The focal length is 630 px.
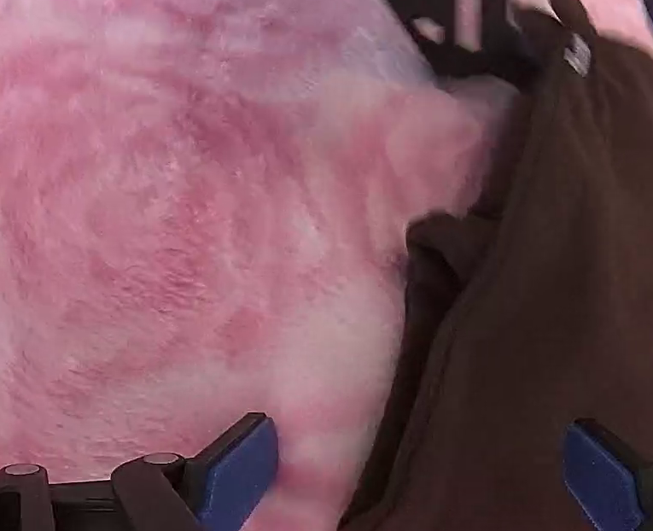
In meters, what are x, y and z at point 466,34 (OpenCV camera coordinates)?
(0.057, -0.097, 0.251)

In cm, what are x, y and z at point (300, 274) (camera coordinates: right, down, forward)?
(-0.8, 0.3, 18.9)

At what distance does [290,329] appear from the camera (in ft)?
0.590

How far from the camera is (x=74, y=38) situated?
19.3 centimetres

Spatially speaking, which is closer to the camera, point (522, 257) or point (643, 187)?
point (522, 257)

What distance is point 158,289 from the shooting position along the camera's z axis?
0.556ft

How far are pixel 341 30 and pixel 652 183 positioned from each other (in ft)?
0.529

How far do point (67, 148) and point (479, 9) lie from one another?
172mm

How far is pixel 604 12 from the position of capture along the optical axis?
13.38 inches

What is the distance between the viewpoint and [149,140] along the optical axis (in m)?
0.188

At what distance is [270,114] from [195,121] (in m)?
0.027

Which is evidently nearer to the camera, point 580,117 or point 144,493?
point 144,493

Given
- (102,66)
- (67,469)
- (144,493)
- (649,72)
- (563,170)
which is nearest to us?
(144,493)

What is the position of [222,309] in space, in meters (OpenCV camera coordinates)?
(-0.029, 0.012, 0.175)

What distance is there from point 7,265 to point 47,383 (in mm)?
33

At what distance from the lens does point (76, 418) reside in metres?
0.146

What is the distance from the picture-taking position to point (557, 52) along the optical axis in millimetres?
262

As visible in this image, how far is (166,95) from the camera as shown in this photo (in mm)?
198

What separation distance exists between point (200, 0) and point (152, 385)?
0.144 m

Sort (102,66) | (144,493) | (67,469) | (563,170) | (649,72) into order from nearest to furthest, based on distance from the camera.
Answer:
(144,493) < (67,469) < (102,66) < (563,170) < (649,72)

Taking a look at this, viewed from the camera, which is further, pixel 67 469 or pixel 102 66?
pixel 102 66

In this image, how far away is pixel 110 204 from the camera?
174 millimetres

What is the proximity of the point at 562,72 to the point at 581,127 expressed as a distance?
1.03 inches
